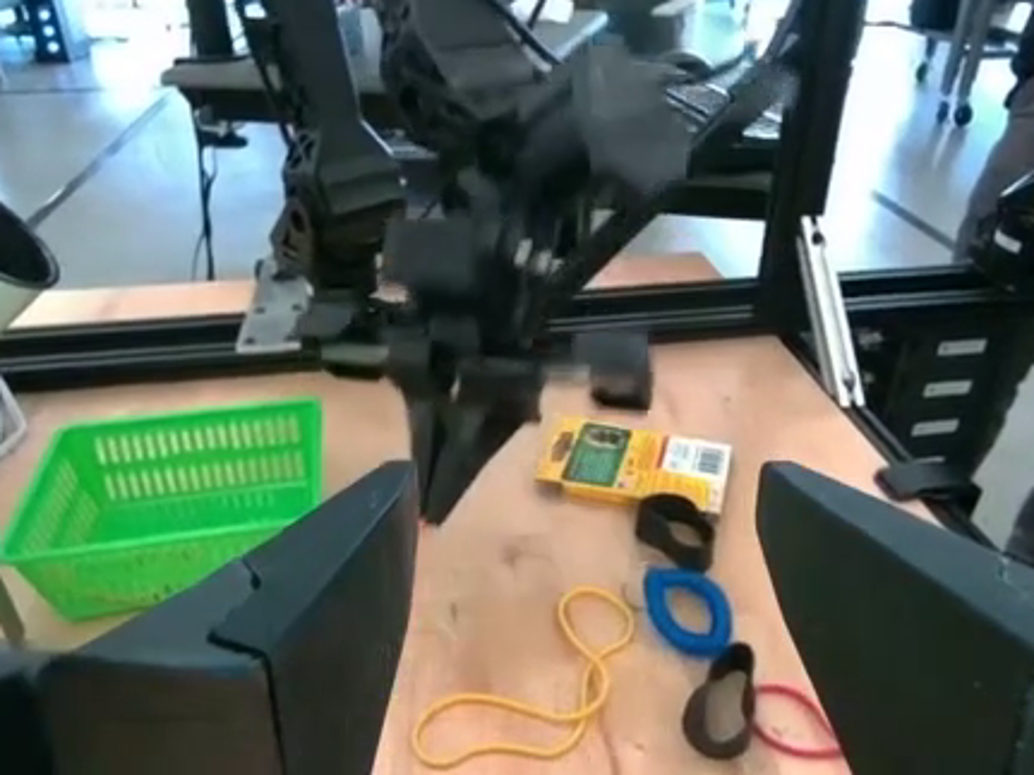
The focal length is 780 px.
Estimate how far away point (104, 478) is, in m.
0.466
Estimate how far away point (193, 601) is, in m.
0.066
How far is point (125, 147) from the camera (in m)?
4.010
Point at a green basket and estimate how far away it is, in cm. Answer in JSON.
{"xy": [164, 490], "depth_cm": 47.5}
